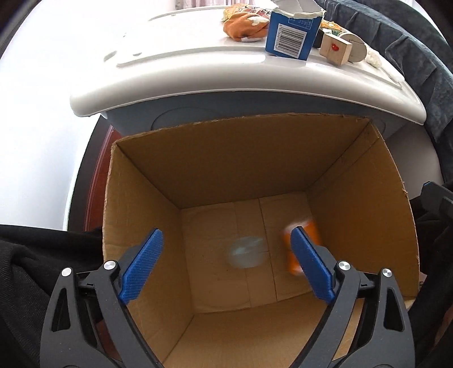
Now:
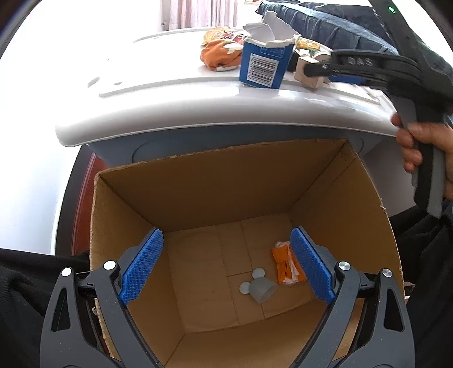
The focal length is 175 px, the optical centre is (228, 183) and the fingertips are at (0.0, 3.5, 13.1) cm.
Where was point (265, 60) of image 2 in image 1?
[293, 31]
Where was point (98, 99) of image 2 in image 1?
[115, 69]
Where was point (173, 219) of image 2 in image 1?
[190, 194]
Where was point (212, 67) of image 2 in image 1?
[237, 37]
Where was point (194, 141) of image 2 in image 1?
[218, 110]
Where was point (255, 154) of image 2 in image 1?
[280, 124]
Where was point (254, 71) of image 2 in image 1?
[281, 41]
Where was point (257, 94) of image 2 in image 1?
[284, 63]
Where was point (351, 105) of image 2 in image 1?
[374, 84]
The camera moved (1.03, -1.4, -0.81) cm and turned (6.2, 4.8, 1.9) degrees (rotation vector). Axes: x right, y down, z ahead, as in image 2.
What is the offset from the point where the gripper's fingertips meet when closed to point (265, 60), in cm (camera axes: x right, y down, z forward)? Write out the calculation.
Match in image 1: (293, 31)
Lens distortion: too large to triangulate
Depth by eye ≈ 14.0 cm
Right of the camera ≈ 3.7 cm
Down from the camera ≈ -12.3 cm
Offset = (right, down, depth) - fingertips = (3.7, -12.3, 14.0) - (0.0, 3.5, 13.1) = (3.7, -15.8, 0.9) cm
Would the fingertips close on that exact spot? no
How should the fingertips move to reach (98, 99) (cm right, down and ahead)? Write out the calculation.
Match in image 1: (115, 69)
Lens distortion: too large to triangulate
Depth by eye ≈ 16.7 cm
Right of the camera ≈ -17.6 cm
Down from the camera ≈ -11.5 cm
Offset = (right, down, depth) - fingertips = (-17.6, -11.5, 16.7) - (0.0, 3.5, 13.1) = (-17.6, -15.0, 3.6) cm
Would the fingertips close on that exact spot? no
